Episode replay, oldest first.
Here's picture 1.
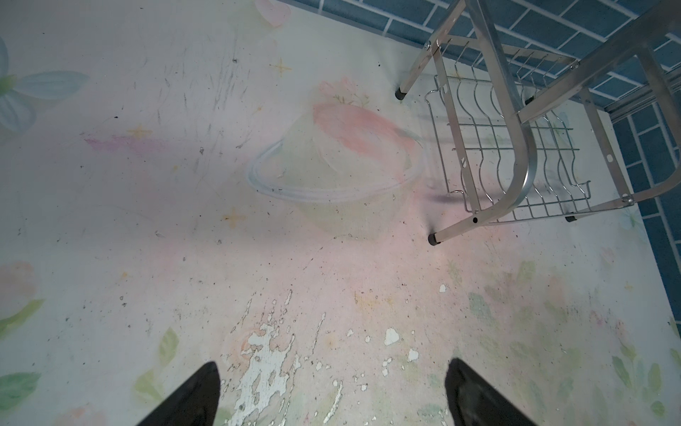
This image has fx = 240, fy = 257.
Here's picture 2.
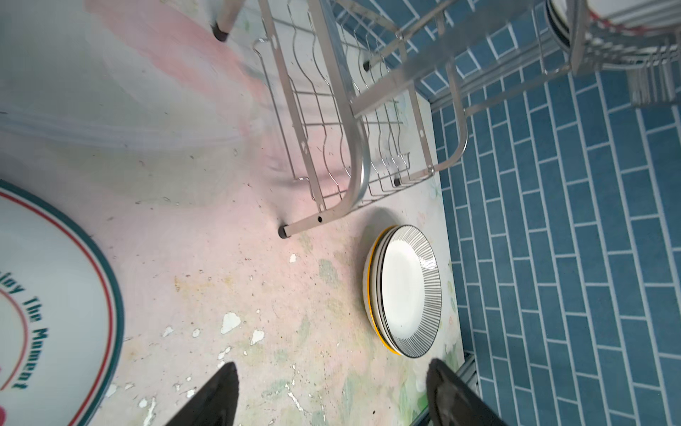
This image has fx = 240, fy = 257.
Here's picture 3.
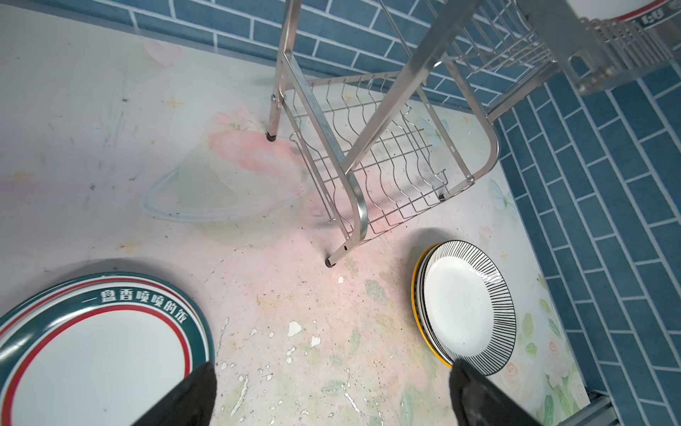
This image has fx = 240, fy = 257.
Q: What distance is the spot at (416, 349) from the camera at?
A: It's about 0.393 m away.
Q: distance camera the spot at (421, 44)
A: Around 0.146 m.
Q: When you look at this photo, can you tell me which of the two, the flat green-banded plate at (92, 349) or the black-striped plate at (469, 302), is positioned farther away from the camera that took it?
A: Probably the black-striped plate.
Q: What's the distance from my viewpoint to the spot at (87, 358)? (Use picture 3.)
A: Roughly 0.242 m.
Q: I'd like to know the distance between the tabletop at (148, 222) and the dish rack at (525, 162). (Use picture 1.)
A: Close to 0.369 m.
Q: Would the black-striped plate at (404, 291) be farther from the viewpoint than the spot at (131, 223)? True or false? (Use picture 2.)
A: true
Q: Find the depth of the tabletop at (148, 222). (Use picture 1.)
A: Approximately 0.246 m.
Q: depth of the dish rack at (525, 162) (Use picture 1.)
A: Maybe 0.215 m.
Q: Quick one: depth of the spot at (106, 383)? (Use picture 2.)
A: It's 0.171 m away.
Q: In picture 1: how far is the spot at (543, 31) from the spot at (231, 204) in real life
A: My estimate is 0.607 m.
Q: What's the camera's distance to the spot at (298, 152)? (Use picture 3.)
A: 0.422 m from the camera.
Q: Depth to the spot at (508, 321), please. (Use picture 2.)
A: Roughly 0.640 m.
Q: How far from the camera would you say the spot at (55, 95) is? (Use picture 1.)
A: About 0.248 m from the camera.
